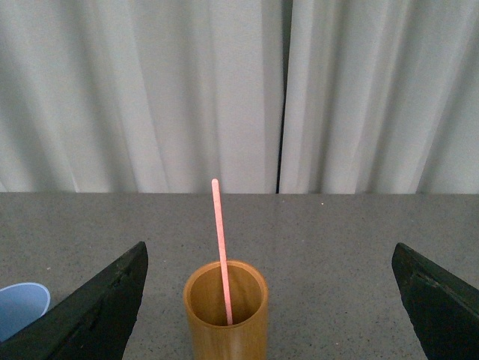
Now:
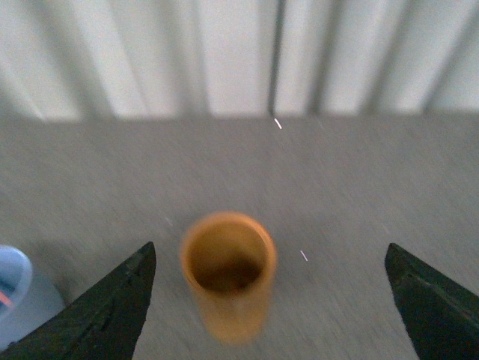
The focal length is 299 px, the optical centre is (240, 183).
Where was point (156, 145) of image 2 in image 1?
[172, 216]
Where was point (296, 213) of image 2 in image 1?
[297, 278]
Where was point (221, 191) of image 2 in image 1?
[228, 256]
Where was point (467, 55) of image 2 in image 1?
[448, 146]
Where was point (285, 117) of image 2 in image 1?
[289, 195]
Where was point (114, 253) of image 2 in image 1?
hidden
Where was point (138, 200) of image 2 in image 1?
[150, 261]
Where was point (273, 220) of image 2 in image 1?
[275, 284]
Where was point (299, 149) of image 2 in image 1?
[301, 223]
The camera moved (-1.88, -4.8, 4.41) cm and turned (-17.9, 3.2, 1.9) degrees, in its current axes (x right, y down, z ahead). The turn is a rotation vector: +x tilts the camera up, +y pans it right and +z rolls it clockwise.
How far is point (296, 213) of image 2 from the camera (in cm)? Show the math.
Match in image 1: (297, 278)
Lens distortion: small
With the camera's turn undone = (297, 278) rotated by (17.9, -3.2, -1.9) degrees = (279, 180)
Shift in y = 180 - 213 = -33 px
Pixels from centre = 180 - 183 = -3 px
Depth = (focal length * move down - pixels from centre * move ahead) / shift = (299 * (-4.8) - (-3) * 4.41) / (-33) = (-1435.2 - (-13.23)) / (-33) = -1421.97 / (-33) = 43.1 cm
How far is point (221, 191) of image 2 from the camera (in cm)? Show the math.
Match in image 1: (228, 256)
Lens distortion: small
With the camera's turn undone = (228, 256) rotated by (17.9, -3.2, -1.9) degrees = (212, 162)
Shift in y = 162 - 191 = -29 px
Pixels from centre = 162 - 183 = -21 px
Depth = (focal length * move down - pixels from centre * move ahead) / shift = (299 * (-4.8) - (-21) * 4.41) / (-29) = (-1435.2 - (-92.61)) / (-29) = -1342.59 / (-29) = 46.3 cm
